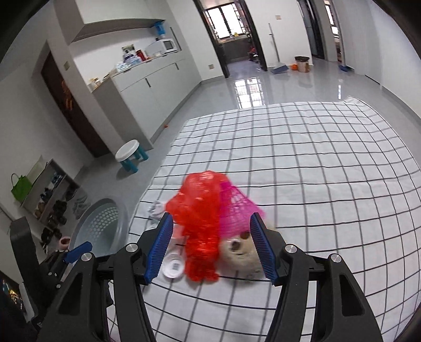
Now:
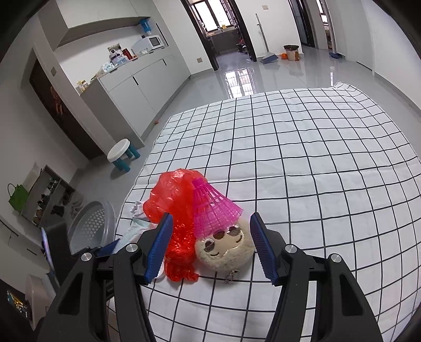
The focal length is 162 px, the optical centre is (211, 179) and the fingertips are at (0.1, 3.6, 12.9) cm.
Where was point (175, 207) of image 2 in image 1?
[202, 208]
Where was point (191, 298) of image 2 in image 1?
[210, 298]
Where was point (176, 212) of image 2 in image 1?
[203, 212]
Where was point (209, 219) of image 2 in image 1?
[235, 220]
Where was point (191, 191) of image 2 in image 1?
[219, 193]
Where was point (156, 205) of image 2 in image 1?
[184, 205]
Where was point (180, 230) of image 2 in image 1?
[205, 230]
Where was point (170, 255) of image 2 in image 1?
[195, 254]
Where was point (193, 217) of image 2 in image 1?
[219, 218]
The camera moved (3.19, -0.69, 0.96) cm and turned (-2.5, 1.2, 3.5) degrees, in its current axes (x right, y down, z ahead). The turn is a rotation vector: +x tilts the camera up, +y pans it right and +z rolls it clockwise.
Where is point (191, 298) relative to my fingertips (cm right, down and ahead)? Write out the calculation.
Match in image 1: (210, 298)
Lens distortion: too large to triangulate
Estimated depth ≈ 17.4 cm
Right of the camera ≈ -2.7 cm
Down from the camera ≈ 16.1 cm
Offset = (right, down, depth) - fingertips = (-2.7, 16.1, 17.4) - (0.1, 3.6, 12.9) = (-2.8, 12.5, 4.5) cm
Between the fingers? no
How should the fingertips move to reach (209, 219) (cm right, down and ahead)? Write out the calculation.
Match in image 1: (235, 220)
Lens distortion: small
Without the rotation = (235, 220) rotated by (2.5, -1.2, -3.5) degrees = (234, 211)
Shift in x = 234 - 209 = 25 px
Pixels from centre = 234 - 211 = 23 px
Depth = (focal length * move right - pixels from centre * move ahead) / shift = (162 * 3.19 - 23 * 0.96) / 25 = (516.78 - 22.08) / 25 = 494.7 / 25 = 19.8 cm
Right of the camera = (x - centre x) * depth / focal length = (209 - 211) * 19.8 / 162 = -0.2 cm
Down from the camera = (y - centre y) * depth / focal length = (219 - 179) * 19.8 / 162 = 4.9 cm
Offset = (right, down, depth) - fingertips = (-0.2, 4.9, 19.8) - (0.1, 3.6, 12.9) = (-0.3, 1.3, 6.9) cm
Between the fingers? no
